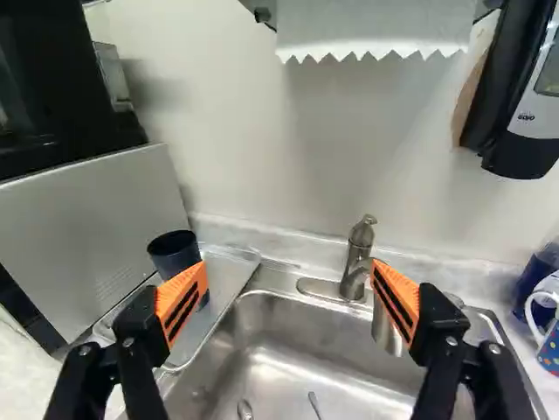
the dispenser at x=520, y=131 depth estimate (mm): 282
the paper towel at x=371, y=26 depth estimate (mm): 208
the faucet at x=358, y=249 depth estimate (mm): 412
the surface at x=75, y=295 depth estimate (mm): 368
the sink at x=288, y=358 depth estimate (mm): 555
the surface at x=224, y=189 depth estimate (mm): 594
